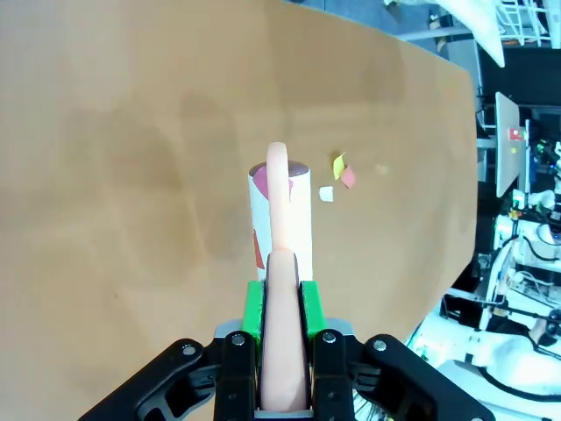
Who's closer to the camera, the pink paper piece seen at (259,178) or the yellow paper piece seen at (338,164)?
pink paper piece
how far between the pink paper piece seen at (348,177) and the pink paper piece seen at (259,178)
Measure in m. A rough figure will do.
0.23
